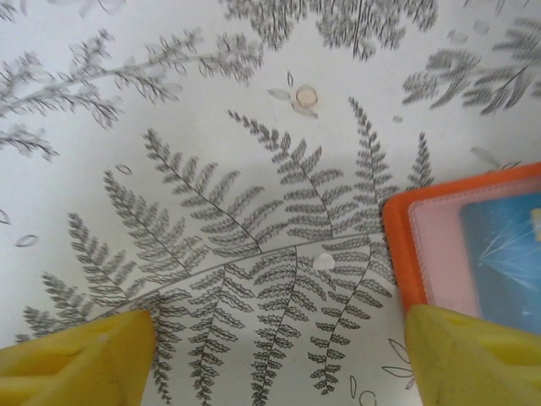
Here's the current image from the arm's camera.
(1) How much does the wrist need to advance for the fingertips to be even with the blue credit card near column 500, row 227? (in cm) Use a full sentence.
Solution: The blue credit card near column 500, row 227 lies ahead of the gripper tips, along the gripper axis, by 2.4 cm.
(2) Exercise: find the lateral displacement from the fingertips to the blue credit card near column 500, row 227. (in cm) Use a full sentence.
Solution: With respect to the gripper tips, the lateral displacement of the blue credit card near column 500, row 227 is 7.3 cm to the right.
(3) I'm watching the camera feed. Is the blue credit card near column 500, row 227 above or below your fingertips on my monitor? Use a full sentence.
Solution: The blue credit card near column 500, row 227 appears above the fingertips in the picture.
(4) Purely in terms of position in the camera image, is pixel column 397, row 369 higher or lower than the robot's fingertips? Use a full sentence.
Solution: In the camera image, pixel column 397, row 369 appears lower than the robot's fingertips.
